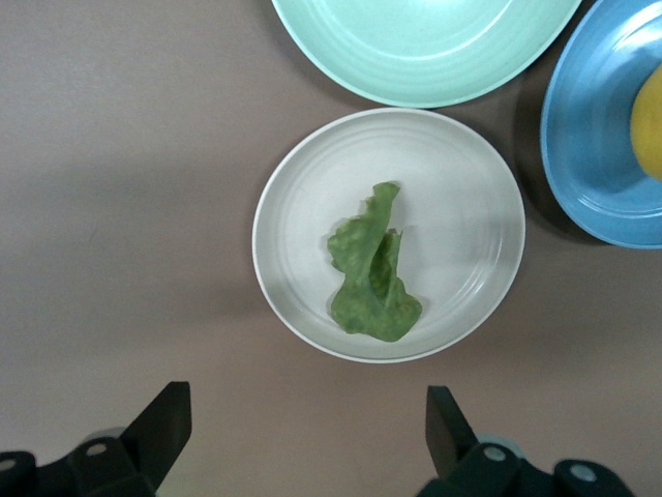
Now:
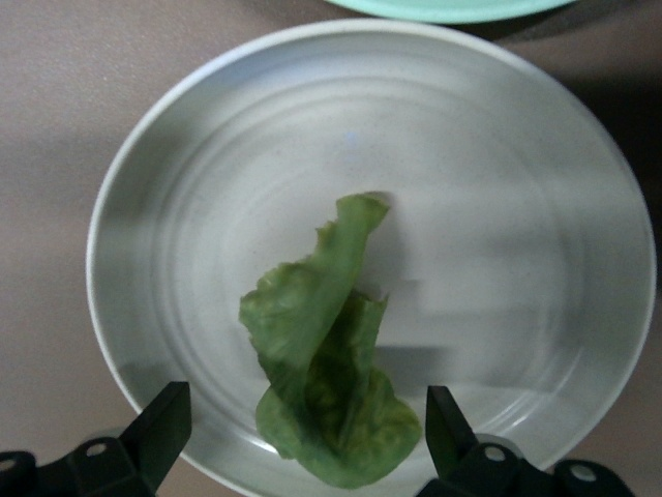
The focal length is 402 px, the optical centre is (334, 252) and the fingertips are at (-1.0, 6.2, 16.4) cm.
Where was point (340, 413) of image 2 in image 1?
[385, 289]
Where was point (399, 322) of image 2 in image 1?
[407, 247]
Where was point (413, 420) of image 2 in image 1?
[417, 303]
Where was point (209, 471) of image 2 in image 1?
[309, 340]
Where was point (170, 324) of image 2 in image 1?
[282, 259]
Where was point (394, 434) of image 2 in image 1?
[408, 307]
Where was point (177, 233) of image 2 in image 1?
[289, 209]
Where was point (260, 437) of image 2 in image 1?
[332, 322]
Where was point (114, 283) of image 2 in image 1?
[261, 237]
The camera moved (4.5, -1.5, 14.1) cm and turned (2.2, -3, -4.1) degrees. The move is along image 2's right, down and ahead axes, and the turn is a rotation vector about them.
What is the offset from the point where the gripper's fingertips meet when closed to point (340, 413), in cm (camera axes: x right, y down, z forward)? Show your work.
Same point in image 1: (385, 289)
Lens distortion: small
With the camera's turn undone = (385, 289) rotated by (-2.2, 3, 4.1) degrees = (403, 309)
Disparity in y = 309 - 413 = -104 px
Pixels from centre = 309 - 252 = 57 px
Depth = (focal length · move down - pixels from centre · move ahead) / disparity = (402 · (-1.5) - 57 · 14.1) / (-104) = (-603 - 803.7) / (-104) = -1406.7 / (-104) = 13.5 cm
Right of the camera = (x - centre x) · depth / focal length = (340 - 334) · 13.5 / 402 = 0.2 cm
Down from the camera = (y - centre y) · depth / focal length = (413 - 252) · 13.5 / 402 = 5.4 cm
Offset = (right, down, depth) - fingertips = (0.2, 5.4, 13.5) - (-1.0, 6.2, 16.4) = (1.2, -0.8, -2.9) cm
Would closing now pinch that exact spot? maybe
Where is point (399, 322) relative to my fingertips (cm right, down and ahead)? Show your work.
Same point in image 1: (407, 247)
Lens distortion: small
With the camera's turn undone = (407, 247) rotated by (-2.2, 3, 4.1) degrees = (429, 269)
Disparity in y = 269 - 322 = -53 px
Pixels from centre = 269 - 252 = 17 px
Depth = (focal length · move down - pixels from centre · move ahead) / disparity = (402 · (-1.5) - 17 · 14.1) / (-53) = (-603 - 239.7) / (-53) = -842.7 / (-53) = 15.9 cm
Right of the camera = (x - centre x) · depth / focal length = (399 - 334) · 15.9 / 402 = 2.6 cm
Down from the camera = (y - centre y) · depth / focal length = (322 - 252) · 15.9 / 402 = 2.8 cm
Offset = (right, down, depth) - fingertips = (2.6, 2.8, 15.9) - (-1.0, 6.2, 16.4) = (3.6, -3.4, -0.5) cm
Would closing now pinch that exact spot? no
